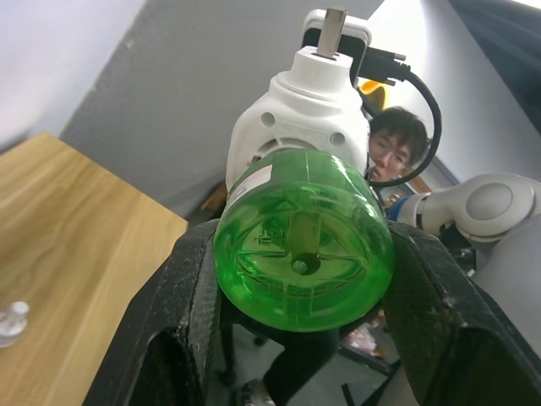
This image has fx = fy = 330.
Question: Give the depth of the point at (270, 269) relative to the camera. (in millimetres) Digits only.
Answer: 88

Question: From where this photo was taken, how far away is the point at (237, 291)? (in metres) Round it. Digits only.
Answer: 0.09

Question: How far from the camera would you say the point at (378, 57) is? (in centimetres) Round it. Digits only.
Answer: 20

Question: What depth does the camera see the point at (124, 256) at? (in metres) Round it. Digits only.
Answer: 0.47

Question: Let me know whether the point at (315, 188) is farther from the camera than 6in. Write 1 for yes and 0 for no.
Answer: 0

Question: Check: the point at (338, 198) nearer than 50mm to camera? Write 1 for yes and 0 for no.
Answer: 0

